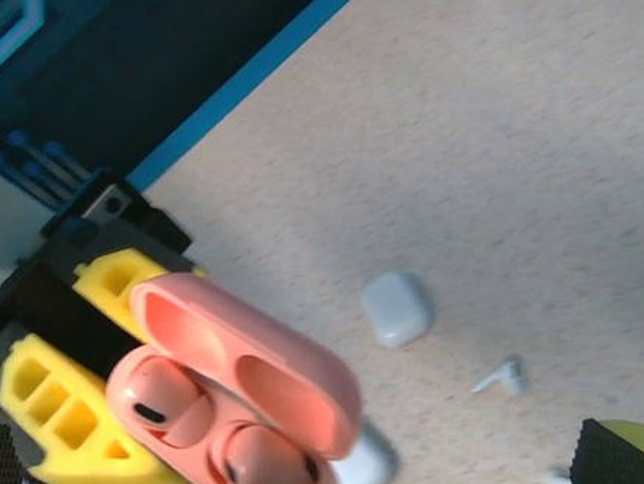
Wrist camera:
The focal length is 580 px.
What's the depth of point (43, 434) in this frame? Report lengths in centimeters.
I'd estimate 14.3 centimeters.
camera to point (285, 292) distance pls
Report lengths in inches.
Its depth is about 20.2 inches.
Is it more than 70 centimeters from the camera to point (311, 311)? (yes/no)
No
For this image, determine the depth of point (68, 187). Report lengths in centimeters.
73.4 centimeters from the camera.
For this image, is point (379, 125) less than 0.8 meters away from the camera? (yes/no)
Yes
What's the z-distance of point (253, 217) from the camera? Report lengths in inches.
23.1 inches from the camera.
